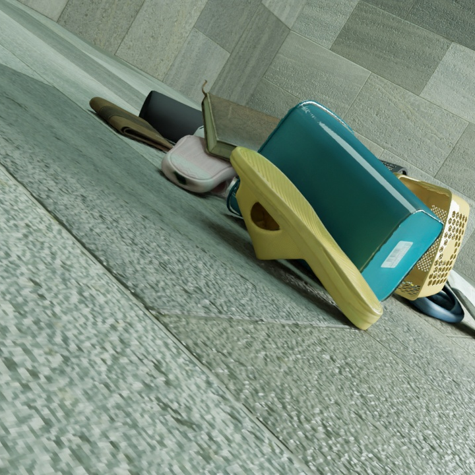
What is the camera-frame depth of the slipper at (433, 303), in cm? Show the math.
Opposite edges: (416, 310), (454, 294)
True size parallel to the image plane ≈ 7.5 cm
Apparent size = sqrt((454 - 416)^2 + (310 - 294)^2) = 41 px
Focal length ≈ 610 px
Depth = focal length * true size / apparent size = 610 * 7.5 / 41 = 111.6 cm
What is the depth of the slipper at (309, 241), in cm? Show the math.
Opposite edges: (235, 147), (367, 329)
True size parallel to the image plane ≈ 26.0 cm
Apparent size = sqrt((367 - 235)^2 + (329 - 147)^2) = 225 px
Depth = focal length * true size / apparent size = 610 * 26.0 / 225 = 70.5 cm
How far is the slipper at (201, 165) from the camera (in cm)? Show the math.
Opposite edges: (181, 138), (229, 181)
True size parallel to the image plane ≈ 9.8 cm
Apparent size = sqrt((229 - 181)^2 + (181 - 138)^2) = 64 px
Depth = focal length * true size / apparent size = 610 * 9.8 / 64 = 93.4 cm
